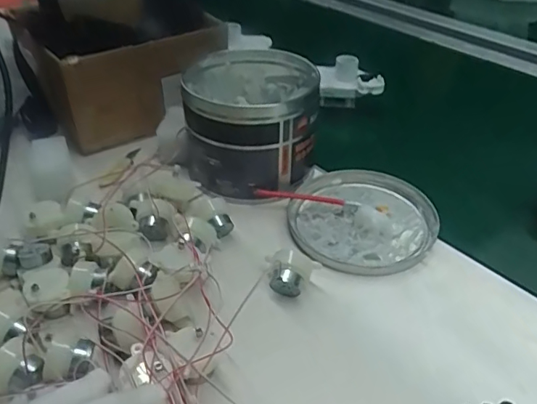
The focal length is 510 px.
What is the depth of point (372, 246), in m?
0.452
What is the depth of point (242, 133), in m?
0.458
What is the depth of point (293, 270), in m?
0.378
